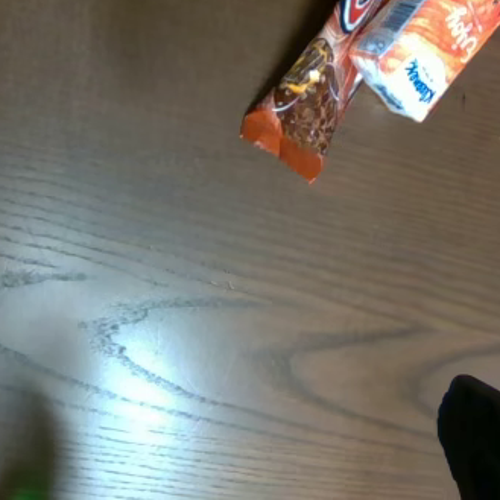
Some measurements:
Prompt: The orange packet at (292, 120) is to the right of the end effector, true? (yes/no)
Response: yes

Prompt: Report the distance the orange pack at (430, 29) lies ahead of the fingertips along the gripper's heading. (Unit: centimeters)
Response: 18.0 cm

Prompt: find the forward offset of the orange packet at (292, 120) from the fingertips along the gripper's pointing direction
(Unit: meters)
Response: 0.178 m

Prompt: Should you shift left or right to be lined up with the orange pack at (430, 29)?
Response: right

